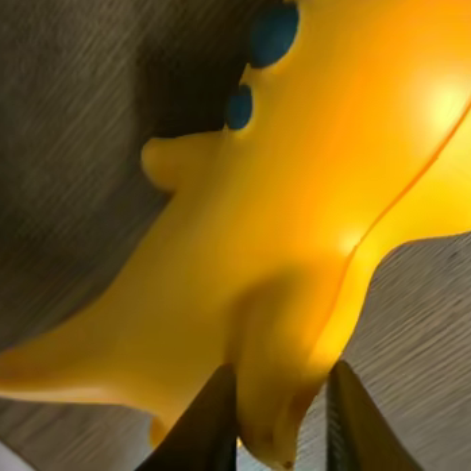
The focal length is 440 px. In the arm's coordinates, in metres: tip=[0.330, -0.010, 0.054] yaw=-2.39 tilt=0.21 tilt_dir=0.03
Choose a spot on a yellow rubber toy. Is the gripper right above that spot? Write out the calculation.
Yellow rubber toy: at (369, 158)
Spot straight below the gripper: (269, 387)
Error right in the picture ≈ 0.019 m
Error up in the picture ≈ 0.048 m
Picture right, in the arm's axes = (cos(yaw), sin(yaw)) = (cos(-2.39), sin(-2.39)) = (-0.731, -0.683)
Picture up, in the arm's axes = (-sin(yaw), cos(yaw)) = (0.683, -0.731)
Move = error right · picture right + error up · picture up = 0.019 · (-0.731, -0.683) + 0.048 · (0.683, -0.731) = (0.019, -0.048) m
New position = tip + move = (0.330, -0.010) + (0.019, -0.048) = (0.349, -0.058) m
Length of the move = √(0.019² + (-0.048)²) = 0.052 m
Lined up (within 0.02 m)? 0.052 ≥ 0.02, so no
